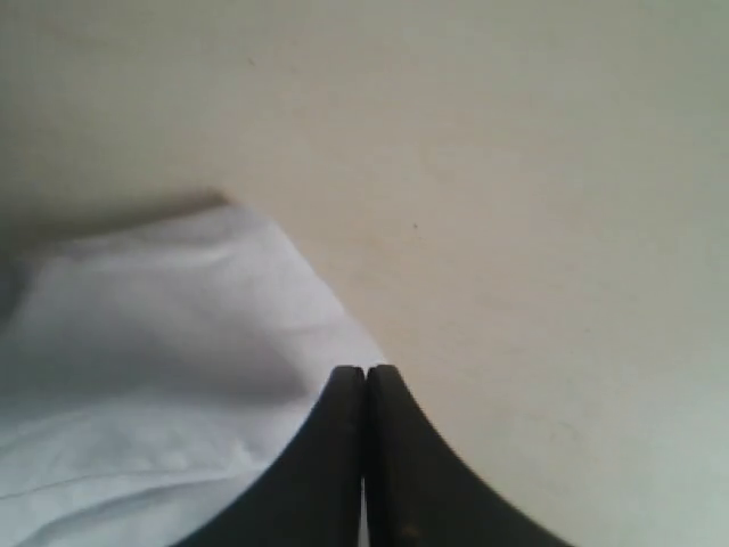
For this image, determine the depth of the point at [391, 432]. 88 millimetres
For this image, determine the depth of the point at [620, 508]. 178 millimetres
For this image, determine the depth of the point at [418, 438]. 87 millimetres
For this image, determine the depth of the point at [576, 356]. 178 millimetres
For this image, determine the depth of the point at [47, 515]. 160 millimetres
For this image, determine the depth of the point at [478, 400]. 174 millimetres
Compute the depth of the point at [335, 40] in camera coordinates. 175 millimetres
